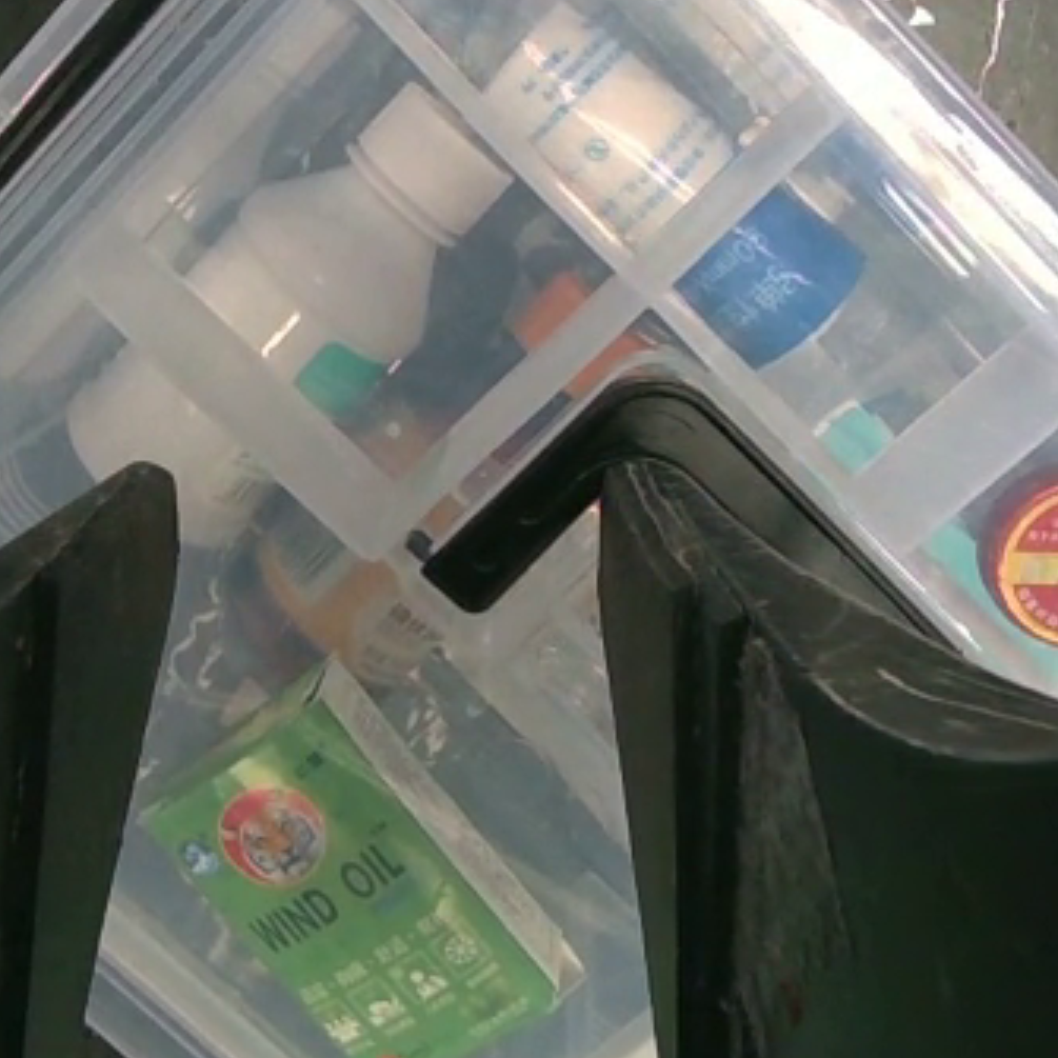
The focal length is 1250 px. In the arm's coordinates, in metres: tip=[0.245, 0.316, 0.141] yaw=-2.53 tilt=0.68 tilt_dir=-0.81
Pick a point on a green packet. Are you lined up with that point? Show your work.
Green packet: at (314, 832)
Going straight down, the gripper lands at: (389, 480)
Offset right in the image: about -0.012 m
Offset up in the image: about -0.053 m
Image right, in the arm's axes = (cos(yaw), sin(yaw)) = (cos(-2.53), sin(-2.53)) = (-0.819, -0.574)
Image up, in the arm's axes = (-sin(yaw), cos(yaw)) = (0.574, -0.819)
Move = offset right * image right + offset up * image up = -0.012 * (-0.819, -0.574) + (-0.053) * (0.574, -0.819) = (-0.021, 0.050) m
Goal = tip + move = (0.245, 0.316) + (-0.021, 0.050) = (0.224, 0.366) m
Distance to move = sqrt((-0.021)^2 + 0.050^2) = 0.054 m
Lined up (within 0.02 m)? 0.054 >= 0.02, so no
